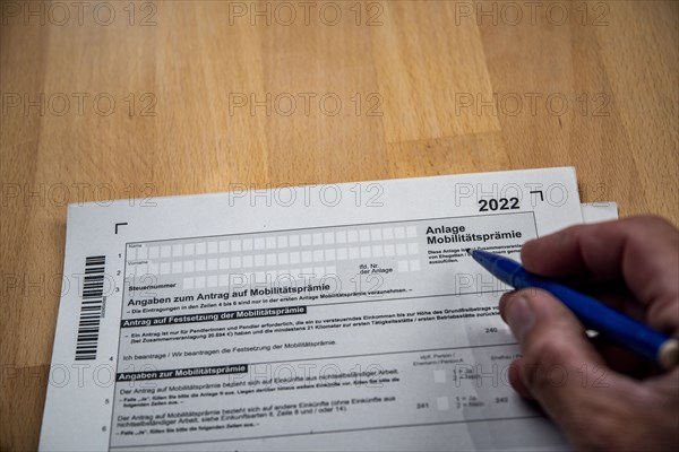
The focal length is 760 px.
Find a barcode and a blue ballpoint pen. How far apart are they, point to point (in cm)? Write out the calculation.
Barcode: at (91, 307), depth ≈ 32.9 cm
Blue ballpoint pen: at (587, 311), depth ≈ 27.0 cm
Difference in the image plane ≈ 19.5 cm
Depth difference = 32.9 − 27.0 = 5.9 cm
Straight-line distance = √(difference in the image plane² + depth difference²) = √(19.5² + 5.9²) = 20.4 cm
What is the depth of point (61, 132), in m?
0.357
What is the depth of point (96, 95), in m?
0.362
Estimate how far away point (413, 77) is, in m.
0.356
